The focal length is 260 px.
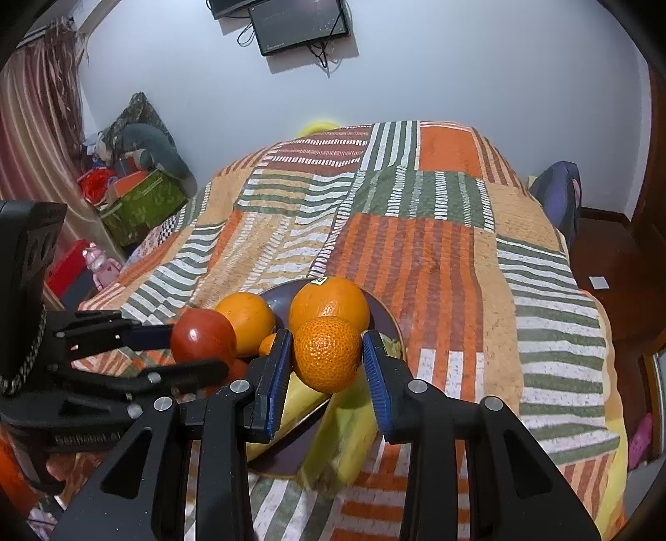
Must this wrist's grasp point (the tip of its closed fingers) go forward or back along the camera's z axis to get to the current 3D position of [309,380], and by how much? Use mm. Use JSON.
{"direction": "back", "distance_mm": 23}

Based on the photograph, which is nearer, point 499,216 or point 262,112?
point 499,216

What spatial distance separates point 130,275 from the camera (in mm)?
386

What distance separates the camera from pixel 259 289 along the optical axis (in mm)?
302

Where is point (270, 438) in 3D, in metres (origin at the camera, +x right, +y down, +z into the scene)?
(-0.017, 0.049, 0.065)

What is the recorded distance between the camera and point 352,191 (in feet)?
1.247

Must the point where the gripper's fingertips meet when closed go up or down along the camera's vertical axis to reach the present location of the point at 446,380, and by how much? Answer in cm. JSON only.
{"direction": "down", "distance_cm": 4.3}

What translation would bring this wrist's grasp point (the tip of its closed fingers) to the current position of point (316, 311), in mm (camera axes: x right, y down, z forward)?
(-8, -11, 60)

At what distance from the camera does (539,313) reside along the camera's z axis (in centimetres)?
17.7

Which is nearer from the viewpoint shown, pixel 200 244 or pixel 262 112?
pixel 200 244

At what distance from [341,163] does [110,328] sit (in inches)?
17.06

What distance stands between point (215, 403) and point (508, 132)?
4.612 ft

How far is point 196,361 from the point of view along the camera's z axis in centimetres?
12.5

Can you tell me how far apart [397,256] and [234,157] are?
132.5 centimetres

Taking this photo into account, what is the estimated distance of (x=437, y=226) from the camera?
0.967 feet

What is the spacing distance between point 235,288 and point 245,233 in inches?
4.22

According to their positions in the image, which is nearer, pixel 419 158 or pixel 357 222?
pixel 357 222

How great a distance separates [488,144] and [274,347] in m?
0.555

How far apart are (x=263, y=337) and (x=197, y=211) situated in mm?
404

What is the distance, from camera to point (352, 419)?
12.9 centimetres

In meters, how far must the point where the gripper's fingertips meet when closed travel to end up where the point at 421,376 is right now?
0.097

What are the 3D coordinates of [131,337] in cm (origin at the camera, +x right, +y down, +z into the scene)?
(-13.1, 4.1, 13.4)

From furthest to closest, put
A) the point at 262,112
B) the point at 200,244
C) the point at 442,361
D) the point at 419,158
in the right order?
the point at 262,112, the point at 200,244, the point at 419,158, the point at 442,361

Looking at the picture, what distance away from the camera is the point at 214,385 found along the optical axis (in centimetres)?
13.1

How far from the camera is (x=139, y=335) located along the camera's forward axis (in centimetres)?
13.8

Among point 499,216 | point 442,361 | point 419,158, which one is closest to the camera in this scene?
point 442,361

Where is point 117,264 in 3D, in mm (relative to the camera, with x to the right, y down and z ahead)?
(-837, -45, 783)
